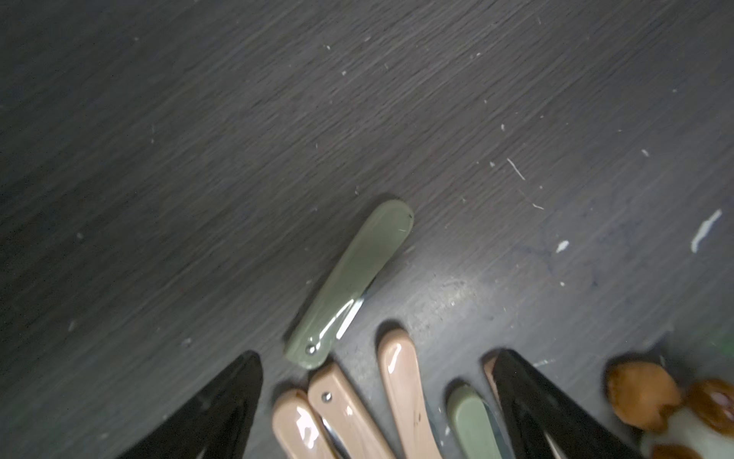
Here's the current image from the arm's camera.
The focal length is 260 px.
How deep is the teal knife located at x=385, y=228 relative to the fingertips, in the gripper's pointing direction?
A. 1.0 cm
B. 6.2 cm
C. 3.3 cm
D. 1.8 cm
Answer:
B. 6.2 cm
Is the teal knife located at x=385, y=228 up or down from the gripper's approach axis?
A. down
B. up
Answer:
B. up
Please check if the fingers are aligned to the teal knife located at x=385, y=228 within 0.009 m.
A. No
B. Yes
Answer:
A. No
